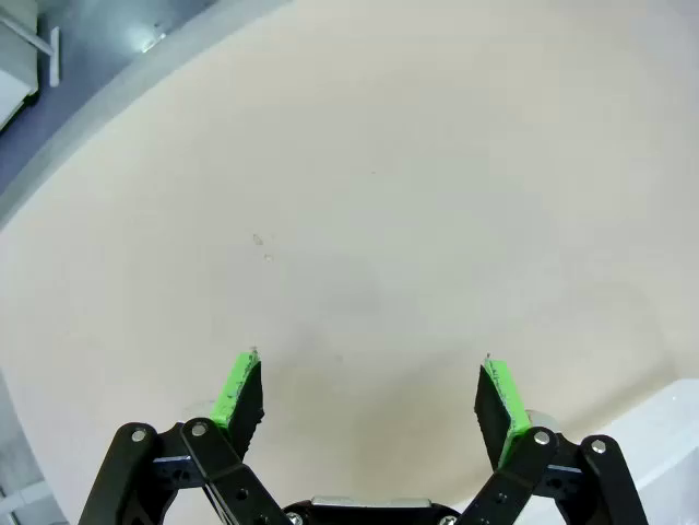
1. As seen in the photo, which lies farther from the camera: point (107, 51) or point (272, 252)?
point (107, 51)
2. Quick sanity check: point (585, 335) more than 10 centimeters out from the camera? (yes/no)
yes
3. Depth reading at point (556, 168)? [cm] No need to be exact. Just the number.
23
